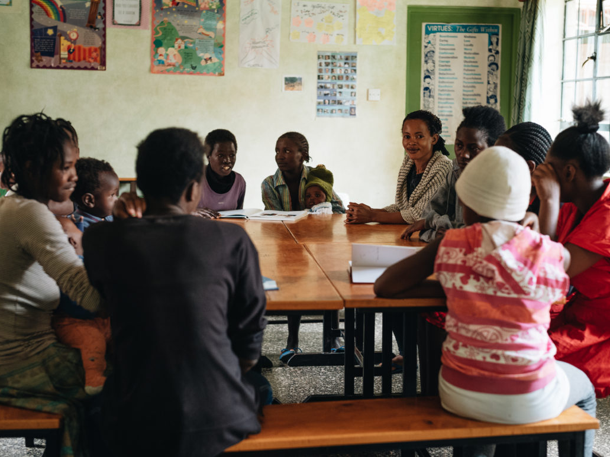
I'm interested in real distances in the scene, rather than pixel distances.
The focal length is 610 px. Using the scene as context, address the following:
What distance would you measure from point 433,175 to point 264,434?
1.77 meters

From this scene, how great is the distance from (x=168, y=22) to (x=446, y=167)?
9.29 ft

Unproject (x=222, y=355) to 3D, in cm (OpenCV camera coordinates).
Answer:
(-16, 25, 121)

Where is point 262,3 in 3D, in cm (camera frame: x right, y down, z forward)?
(-33, -175, 475)

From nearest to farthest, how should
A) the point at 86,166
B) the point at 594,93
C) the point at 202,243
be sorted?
the point at 202,243
the point at 86,166
the point at 594,93

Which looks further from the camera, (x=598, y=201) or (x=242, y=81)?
(x=242, y=81)

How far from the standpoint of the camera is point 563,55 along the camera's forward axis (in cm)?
464

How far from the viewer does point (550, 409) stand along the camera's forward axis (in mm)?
1366

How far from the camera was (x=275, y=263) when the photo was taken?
1910 mm

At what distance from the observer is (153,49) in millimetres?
4715

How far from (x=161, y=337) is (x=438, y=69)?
4.34 metres

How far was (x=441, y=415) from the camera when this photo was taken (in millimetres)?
1432

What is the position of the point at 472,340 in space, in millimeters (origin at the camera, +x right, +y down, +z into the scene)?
(361, 241, 1313)

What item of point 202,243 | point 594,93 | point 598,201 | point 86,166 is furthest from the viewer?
point 594,93

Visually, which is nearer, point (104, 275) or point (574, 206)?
point (104, 275)

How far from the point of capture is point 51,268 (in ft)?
4.49

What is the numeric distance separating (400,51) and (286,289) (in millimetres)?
3832

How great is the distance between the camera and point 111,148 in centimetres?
480

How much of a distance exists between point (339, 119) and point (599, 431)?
326cm

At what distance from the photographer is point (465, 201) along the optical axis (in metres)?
1.37

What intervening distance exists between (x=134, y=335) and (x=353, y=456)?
4.18ft

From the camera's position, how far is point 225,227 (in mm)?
1216

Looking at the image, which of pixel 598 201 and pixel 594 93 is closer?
pixel 598 201
